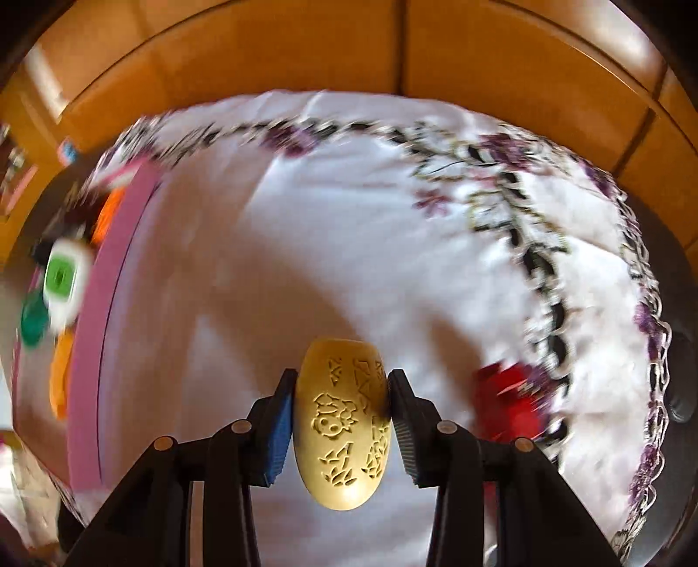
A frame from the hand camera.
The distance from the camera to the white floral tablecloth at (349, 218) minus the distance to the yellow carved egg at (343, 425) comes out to 8.0 cm.
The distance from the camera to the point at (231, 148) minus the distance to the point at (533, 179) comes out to 3.2 cm.
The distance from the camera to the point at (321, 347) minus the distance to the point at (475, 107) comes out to -14.8 cm.
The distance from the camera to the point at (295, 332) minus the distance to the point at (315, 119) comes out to -7.7 cm.
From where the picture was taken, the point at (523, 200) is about 17.5 cm away.
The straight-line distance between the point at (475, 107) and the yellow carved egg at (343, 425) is 40.1 cm.
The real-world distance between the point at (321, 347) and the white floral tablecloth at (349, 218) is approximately 9.9 cm.
